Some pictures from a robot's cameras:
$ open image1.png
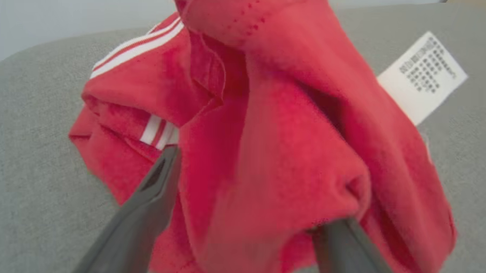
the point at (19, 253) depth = 13.2 centimetres
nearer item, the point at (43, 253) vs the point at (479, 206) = the point at (43, 253)
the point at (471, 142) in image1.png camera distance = 27.1 centimetres
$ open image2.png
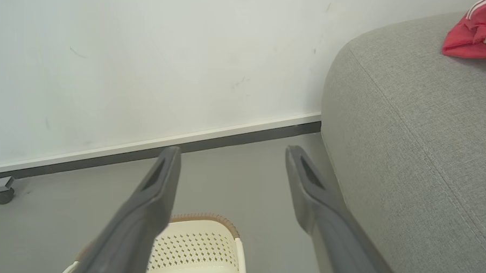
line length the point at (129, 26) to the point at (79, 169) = 52.9 centimetres
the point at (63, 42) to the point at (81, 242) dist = 46.6 centimetres
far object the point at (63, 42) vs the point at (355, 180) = the point at (63, 42)
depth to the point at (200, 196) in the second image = 66.9 centimetres
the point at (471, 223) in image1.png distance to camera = 21.2 centimetres
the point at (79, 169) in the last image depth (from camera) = 84.9 centimetres
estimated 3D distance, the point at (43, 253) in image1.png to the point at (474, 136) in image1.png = 38.4 centimetres
